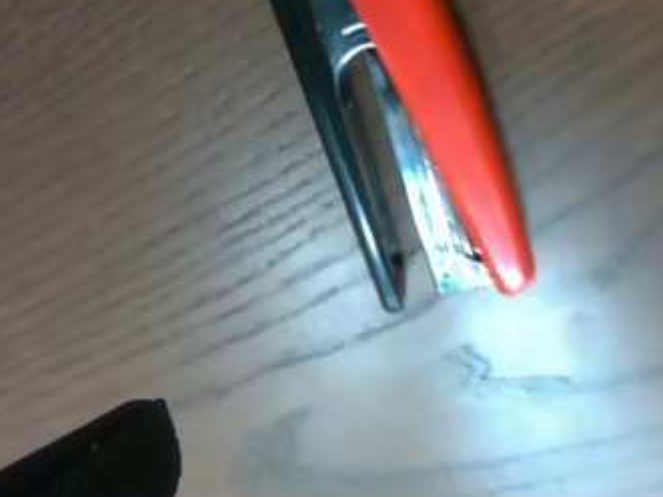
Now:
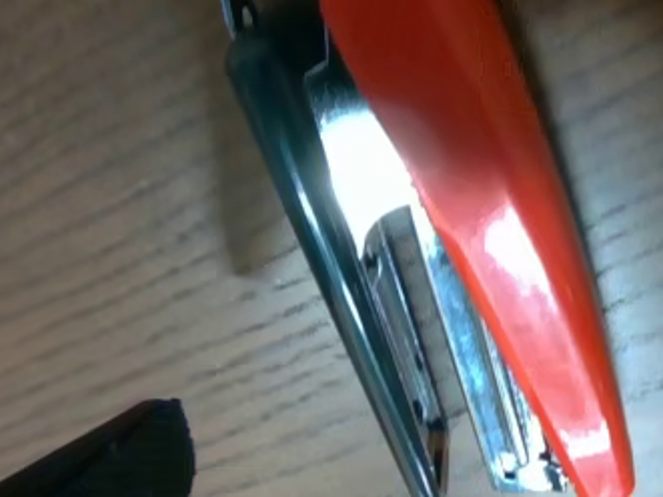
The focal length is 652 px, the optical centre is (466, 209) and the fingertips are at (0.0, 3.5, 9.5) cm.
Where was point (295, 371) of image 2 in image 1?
[292, 220]
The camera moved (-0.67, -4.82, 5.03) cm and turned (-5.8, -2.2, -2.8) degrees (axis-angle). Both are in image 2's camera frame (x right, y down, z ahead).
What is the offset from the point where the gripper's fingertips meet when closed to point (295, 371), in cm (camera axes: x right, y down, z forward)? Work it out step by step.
In image 1: (292, 220)
Lens distortion: small
Without the rotation = (292, 220) rotated by (5.8, 2.2, 2.8) degrees = (319, 146)
Disparity in y = 146 - 371 = -225 px
Pixels from centre = 146 - 209 = -63 px
Depth = (focal length · move down - pixels from centre · move ahead) / disparity = (652 · (-4.82) - (-63) · 5.03) / (-225) = (-3142.64 - (-316.89)) / (-225) = -2825.75 / (-225) = 12.6 cm
Right of the camera = (x - centre x) · depth / focal length = (295 - 466) · 12.6 / 652 = -3.3 cm
Down from the camera = (y - centre y) · depth / focal length = (371 - 209) · 12.6 / 652 = 3.1 cm
Offset = (right, down, depth) - fingertips = (-3.3, 3.1, 12.6) - (0.0, 3.5, 9.5) = (-3.3, -0.4, 3.1) cm
Between the fingers? no
